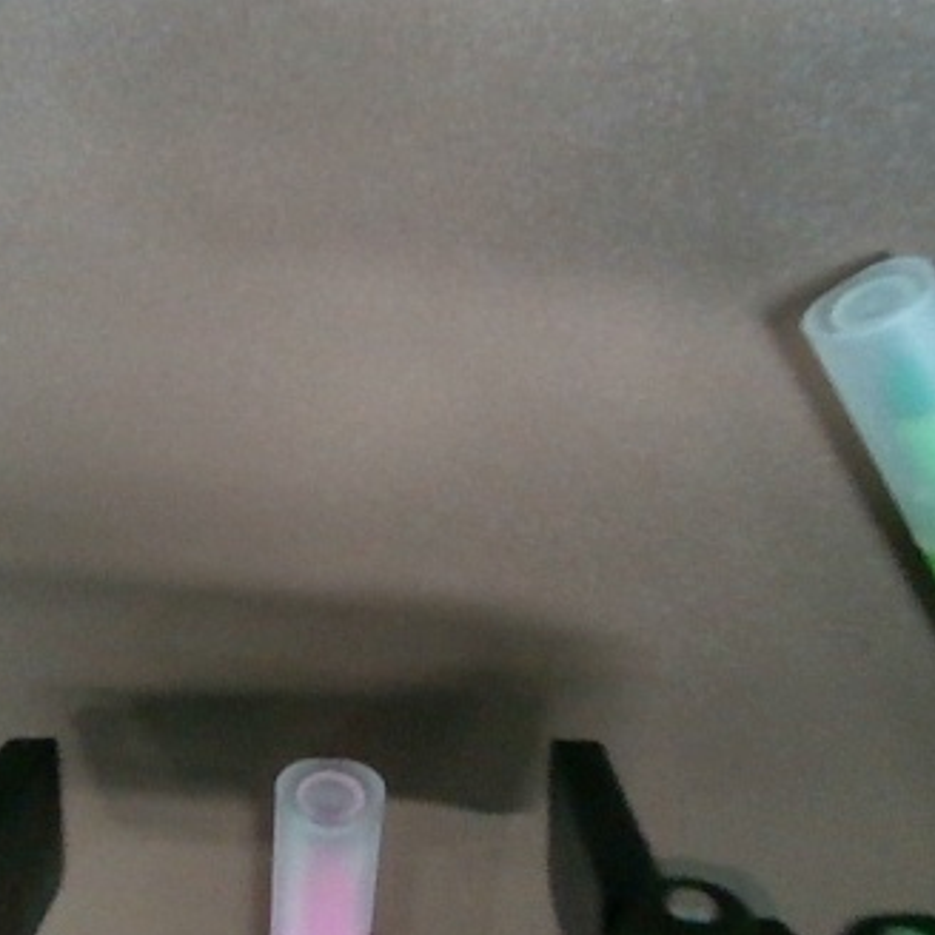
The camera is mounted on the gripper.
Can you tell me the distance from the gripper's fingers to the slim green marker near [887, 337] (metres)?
approximately 0.106 metres

